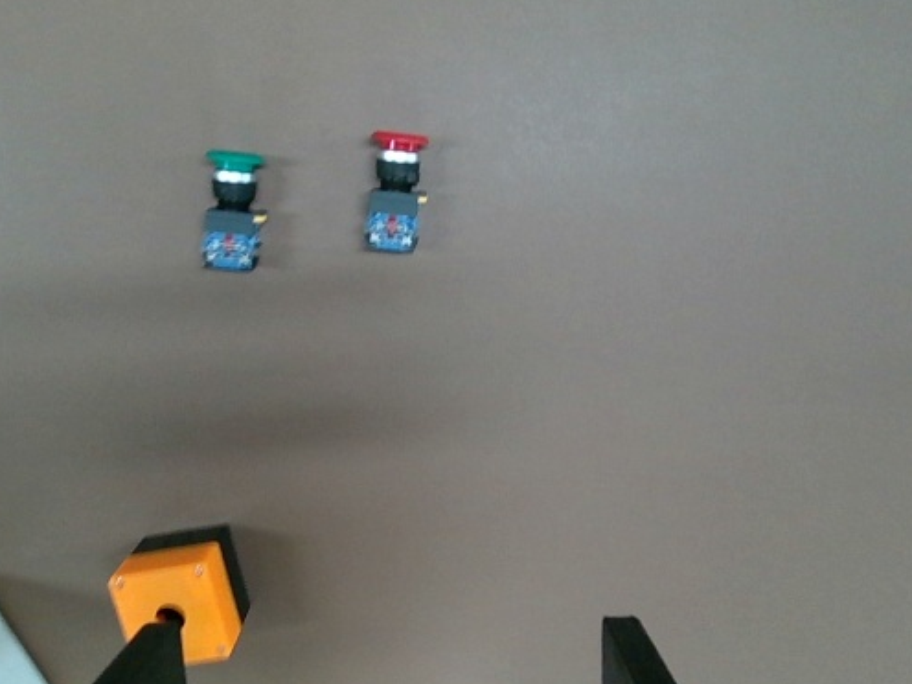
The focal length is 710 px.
how much further forward from fingertips to the red button at [394, 199]
Answer: 0.332 m
camera image wise should i go up or down to be aiming at the red button at [394, 199]
Answer: up
